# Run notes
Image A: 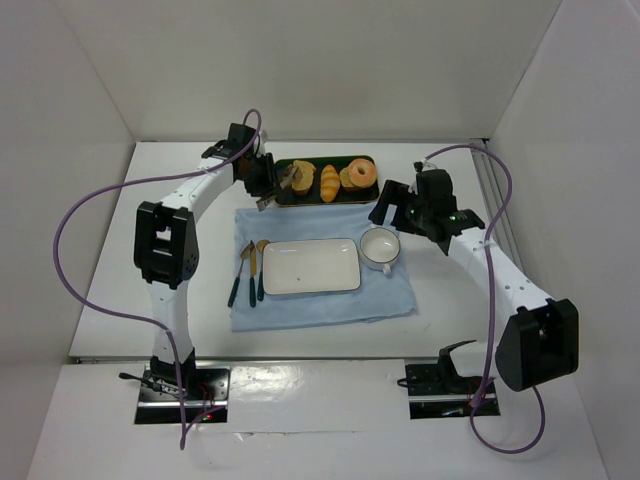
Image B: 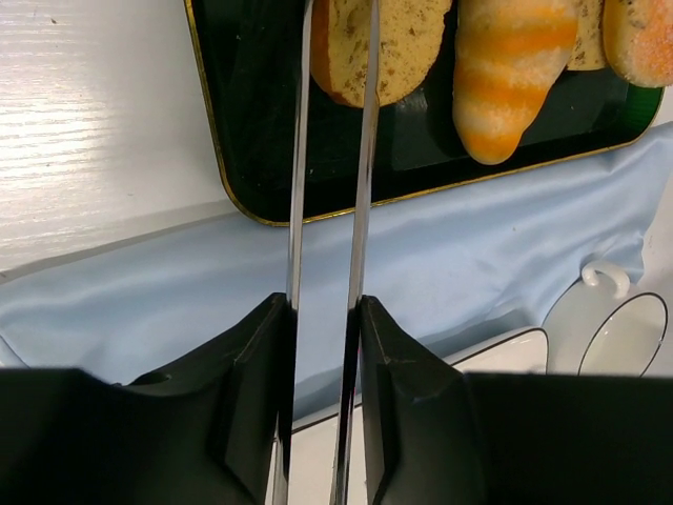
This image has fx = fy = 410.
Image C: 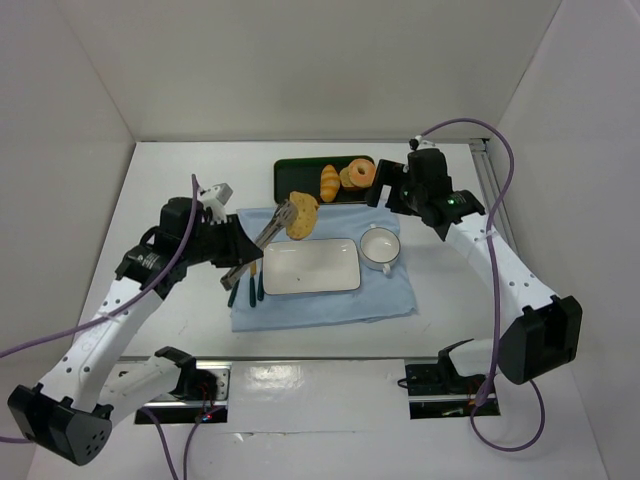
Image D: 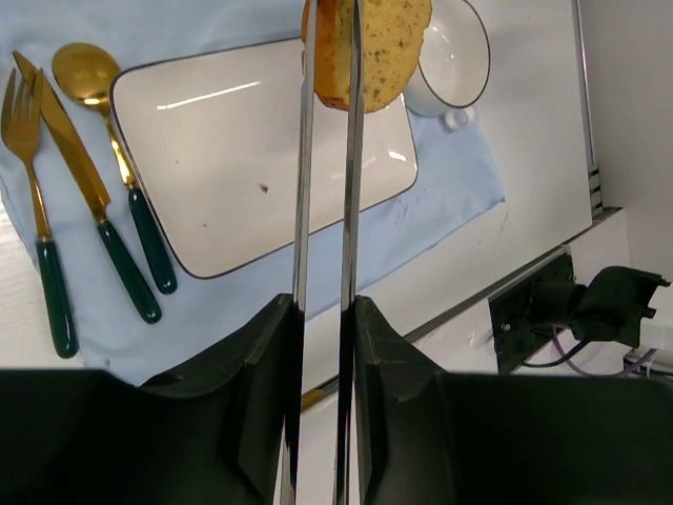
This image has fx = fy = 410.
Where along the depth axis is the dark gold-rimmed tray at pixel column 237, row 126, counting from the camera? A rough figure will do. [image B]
20 cm
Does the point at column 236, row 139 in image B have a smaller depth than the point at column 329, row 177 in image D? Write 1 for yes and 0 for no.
1
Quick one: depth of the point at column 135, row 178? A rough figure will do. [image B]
19 cm
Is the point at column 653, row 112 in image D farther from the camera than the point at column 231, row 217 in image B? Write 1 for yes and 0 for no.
1
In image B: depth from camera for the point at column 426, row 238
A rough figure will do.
26 cm
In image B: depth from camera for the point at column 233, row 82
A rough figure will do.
19 cm
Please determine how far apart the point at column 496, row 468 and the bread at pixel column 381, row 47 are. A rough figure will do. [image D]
20 cm
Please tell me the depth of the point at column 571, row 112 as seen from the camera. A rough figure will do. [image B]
28 cm
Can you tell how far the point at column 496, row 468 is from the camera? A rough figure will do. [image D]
3 cm
